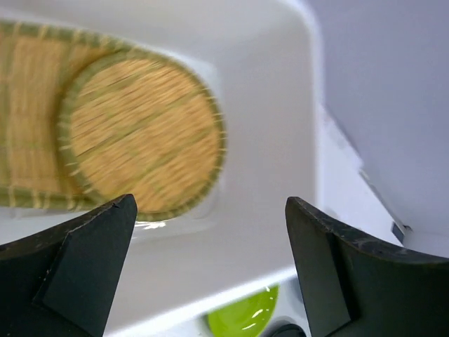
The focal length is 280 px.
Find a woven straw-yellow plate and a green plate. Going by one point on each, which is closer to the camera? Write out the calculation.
Woven straw-yellow plate: pixel (141, 129), depth: about 27.6 cm
Green plate: pixel (243, 319), depth: about 44.4 cm
Compare the depths: 27.6 < 44.4
Closer: woven straw-yellow plate
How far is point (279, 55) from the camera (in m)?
0.310
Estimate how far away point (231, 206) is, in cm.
38.0
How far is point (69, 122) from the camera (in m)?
0.240
